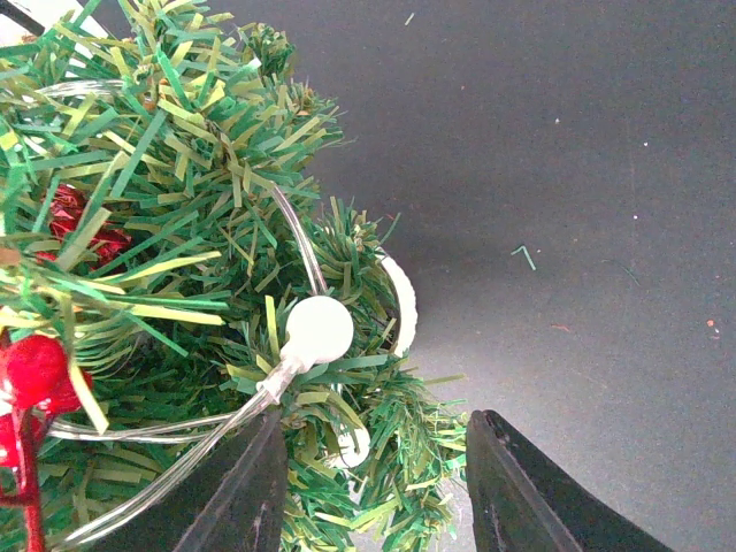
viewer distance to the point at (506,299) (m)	0.290
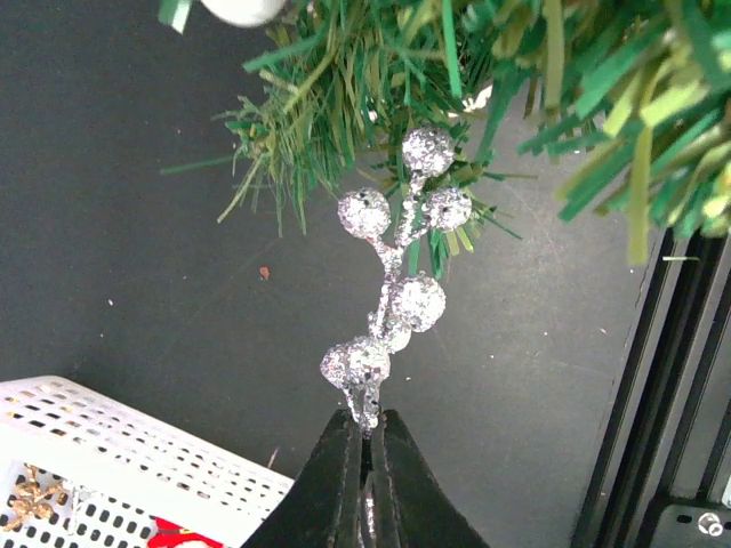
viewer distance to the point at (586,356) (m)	0.291
